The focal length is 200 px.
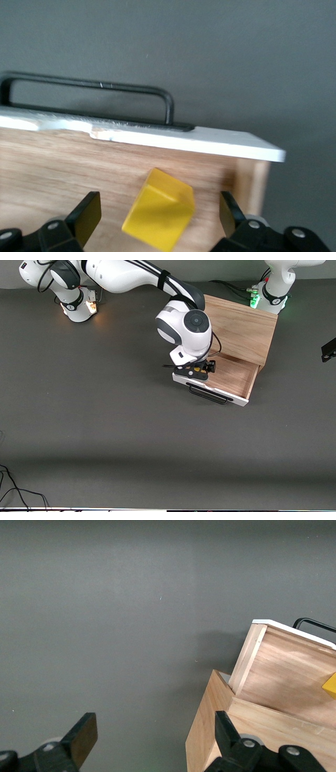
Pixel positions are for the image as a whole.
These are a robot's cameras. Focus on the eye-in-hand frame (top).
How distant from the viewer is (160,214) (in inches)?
7.27

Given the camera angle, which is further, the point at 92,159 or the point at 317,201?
the point at 317,201

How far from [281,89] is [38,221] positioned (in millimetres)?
388

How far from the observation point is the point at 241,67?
0.308 m

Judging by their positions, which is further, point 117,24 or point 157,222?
point 117,24

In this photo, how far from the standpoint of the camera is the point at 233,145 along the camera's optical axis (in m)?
0.150

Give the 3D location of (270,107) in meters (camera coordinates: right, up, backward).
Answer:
(0.158, 0.030, -0.317)

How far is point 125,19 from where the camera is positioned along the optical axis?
30.4cm

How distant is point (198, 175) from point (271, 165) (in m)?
0.168

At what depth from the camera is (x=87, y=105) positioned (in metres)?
0.329

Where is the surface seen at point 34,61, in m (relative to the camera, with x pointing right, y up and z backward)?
(-0.214, 0.104, -0.321)

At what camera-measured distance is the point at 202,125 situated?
1.073ft

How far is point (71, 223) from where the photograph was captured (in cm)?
11.5

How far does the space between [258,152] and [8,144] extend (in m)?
0.274

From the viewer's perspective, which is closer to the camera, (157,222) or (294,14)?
(157,222)

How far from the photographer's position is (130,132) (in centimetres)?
15.3

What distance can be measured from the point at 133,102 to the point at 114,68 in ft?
0.199
